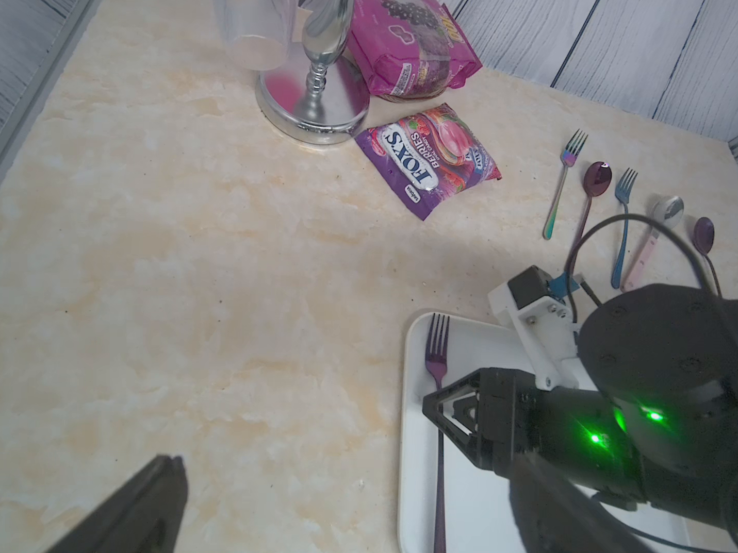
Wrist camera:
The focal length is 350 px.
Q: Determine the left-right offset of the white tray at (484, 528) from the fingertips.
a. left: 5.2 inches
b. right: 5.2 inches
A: b
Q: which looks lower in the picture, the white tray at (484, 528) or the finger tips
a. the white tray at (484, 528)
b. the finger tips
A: a
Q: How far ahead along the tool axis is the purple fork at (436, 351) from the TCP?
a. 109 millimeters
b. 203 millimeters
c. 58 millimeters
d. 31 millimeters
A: b
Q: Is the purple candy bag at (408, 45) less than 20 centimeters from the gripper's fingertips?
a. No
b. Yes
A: a
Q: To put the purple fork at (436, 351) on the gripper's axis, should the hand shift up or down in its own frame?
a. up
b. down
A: b
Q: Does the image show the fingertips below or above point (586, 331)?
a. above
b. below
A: b
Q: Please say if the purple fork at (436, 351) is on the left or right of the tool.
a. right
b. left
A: a
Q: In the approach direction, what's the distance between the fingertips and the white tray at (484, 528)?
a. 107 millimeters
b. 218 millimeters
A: a
